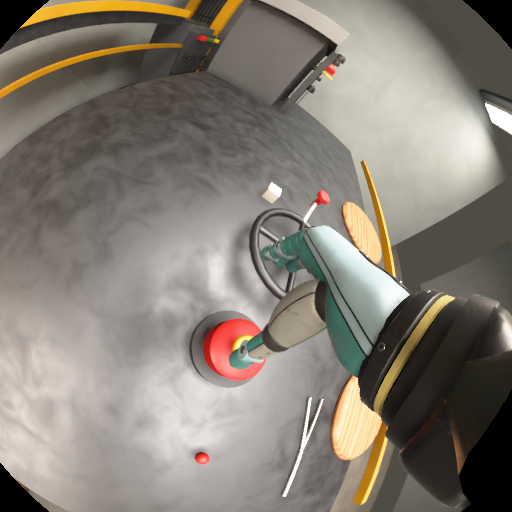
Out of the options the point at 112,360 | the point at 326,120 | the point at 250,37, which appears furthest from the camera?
the point at 326,120

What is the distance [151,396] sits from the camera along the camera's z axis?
178 millimetres

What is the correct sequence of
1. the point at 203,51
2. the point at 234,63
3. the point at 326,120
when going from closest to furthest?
the point at 234,63
the point at 203,51
the point at 326,120

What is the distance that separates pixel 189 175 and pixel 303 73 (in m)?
0.972

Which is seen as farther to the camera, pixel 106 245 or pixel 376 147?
pixel 376 147

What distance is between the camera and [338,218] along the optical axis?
0.598 meters

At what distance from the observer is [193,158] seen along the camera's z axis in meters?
0.367

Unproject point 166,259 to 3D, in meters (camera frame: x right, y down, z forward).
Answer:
(-0.128, 0.005, 0.264)

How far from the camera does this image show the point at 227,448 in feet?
0.613

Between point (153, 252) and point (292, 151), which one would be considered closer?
point (153, 252)

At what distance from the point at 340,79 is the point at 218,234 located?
2277 millimetres

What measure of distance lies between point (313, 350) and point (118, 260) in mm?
362

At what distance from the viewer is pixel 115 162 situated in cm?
26.6

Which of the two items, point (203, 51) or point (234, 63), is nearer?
point (234, 63)

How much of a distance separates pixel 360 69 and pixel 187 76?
1.904 m

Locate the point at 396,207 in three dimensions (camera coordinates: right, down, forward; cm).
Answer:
(202.5, -69.9, 230.1)

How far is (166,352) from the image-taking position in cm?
21.4

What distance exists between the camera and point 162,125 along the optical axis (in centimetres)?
35.8

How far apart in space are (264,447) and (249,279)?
0.955 feet

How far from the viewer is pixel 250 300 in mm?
312

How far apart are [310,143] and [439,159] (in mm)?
2273

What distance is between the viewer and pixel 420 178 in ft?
5.978

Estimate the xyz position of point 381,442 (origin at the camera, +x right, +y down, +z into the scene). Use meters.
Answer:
(0.358, 0.532, 0.300)
